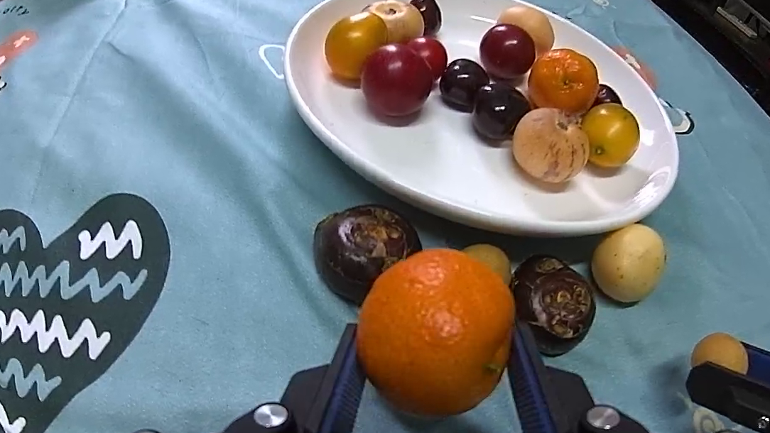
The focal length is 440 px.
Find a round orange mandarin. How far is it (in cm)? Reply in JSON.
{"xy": [436, 331], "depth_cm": 9.7}
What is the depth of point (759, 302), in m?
0.224
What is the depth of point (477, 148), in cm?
24.6
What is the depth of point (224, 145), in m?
0.213
